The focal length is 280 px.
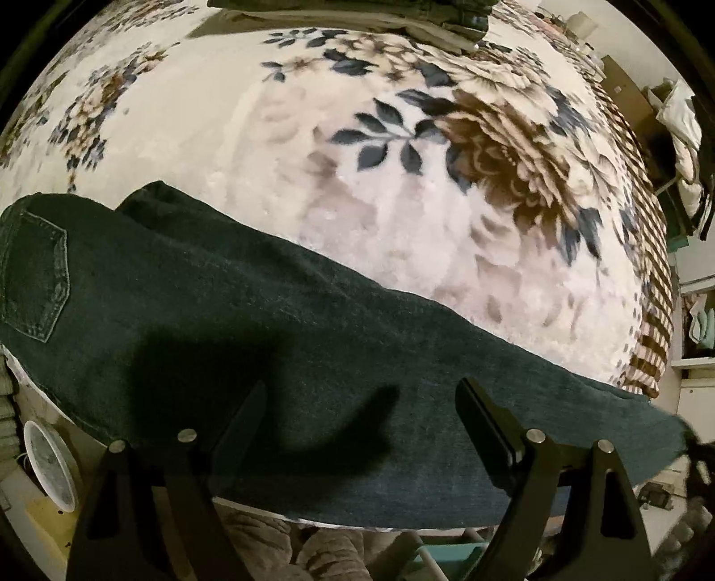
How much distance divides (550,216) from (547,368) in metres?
0.12

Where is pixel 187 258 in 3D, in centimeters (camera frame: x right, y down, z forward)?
(-10.3, -2.7, 13.8)

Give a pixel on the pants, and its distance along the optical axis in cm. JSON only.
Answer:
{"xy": [250, 322], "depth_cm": 14.0}

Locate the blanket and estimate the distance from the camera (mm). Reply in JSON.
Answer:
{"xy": [380, 188], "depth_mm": 167}

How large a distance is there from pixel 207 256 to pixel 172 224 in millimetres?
38

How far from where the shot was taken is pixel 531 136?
0.19 m

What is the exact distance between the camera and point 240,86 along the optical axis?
159 mm

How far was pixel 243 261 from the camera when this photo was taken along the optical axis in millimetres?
145

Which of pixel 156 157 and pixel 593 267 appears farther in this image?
pixel 593 267

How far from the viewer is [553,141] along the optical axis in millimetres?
196

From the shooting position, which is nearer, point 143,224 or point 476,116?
point 143,224

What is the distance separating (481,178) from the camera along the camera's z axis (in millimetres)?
175

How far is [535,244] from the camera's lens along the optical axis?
177 mm

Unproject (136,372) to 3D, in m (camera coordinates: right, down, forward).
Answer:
(-0.137, 0.041, 0.123)

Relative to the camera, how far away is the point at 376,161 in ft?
0.55

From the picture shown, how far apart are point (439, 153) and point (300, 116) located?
105mm

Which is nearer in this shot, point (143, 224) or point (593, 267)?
point (143, 224)

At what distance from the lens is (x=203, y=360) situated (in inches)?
5.20

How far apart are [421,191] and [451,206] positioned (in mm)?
23
